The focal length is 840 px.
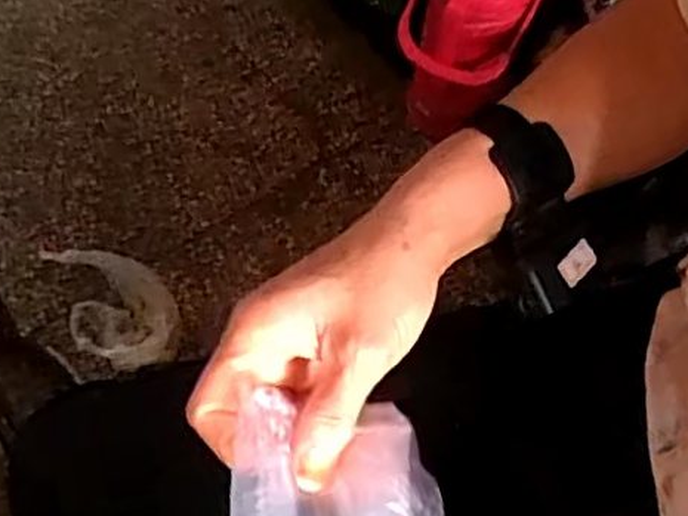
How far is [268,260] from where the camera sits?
120.5 centimetres

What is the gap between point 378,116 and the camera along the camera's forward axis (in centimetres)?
134.2

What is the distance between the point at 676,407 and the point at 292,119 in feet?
3.36

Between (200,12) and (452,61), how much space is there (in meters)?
0.52

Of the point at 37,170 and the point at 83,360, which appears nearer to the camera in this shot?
the point at 83,360

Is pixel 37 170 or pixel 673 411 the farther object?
pixel 37 170

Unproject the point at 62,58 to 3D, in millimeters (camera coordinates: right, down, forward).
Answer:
(-474, -338, 1388)

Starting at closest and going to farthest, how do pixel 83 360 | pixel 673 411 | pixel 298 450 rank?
pixel 298 450
pixel 673 411
pixel 83 360

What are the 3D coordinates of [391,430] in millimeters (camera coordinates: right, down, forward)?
(20, 73, 366)

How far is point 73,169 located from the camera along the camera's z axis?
1257mm

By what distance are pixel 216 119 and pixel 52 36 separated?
1.130 ft

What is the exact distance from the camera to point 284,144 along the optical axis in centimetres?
132.4

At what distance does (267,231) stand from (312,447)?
907mm

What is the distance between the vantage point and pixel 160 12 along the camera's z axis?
1.45 meters

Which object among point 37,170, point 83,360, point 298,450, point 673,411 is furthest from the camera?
point 37,170

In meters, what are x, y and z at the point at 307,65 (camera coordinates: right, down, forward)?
(-0.063, -0.328, 1.397)

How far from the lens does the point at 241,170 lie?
50.78 inches

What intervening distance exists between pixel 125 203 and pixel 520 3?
634mm

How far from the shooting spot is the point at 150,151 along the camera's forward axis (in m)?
1.30

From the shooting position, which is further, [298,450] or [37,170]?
[37,170]

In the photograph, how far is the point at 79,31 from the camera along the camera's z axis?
1.42 meters

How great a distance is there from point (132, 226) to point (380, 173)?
0.38m

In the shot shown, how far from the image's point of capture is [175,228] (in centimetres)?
122.4
